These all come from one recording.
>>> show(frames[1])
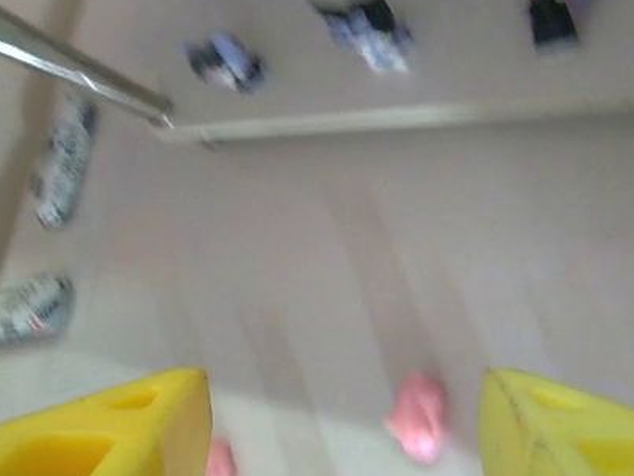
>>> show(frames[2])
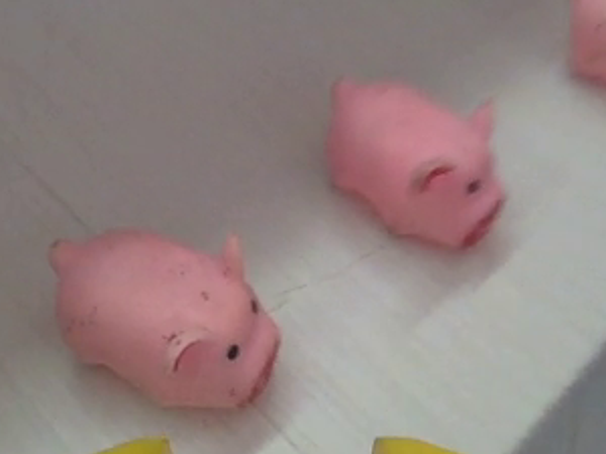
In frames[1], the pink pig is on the right.
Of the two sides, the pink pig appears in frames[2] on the left.
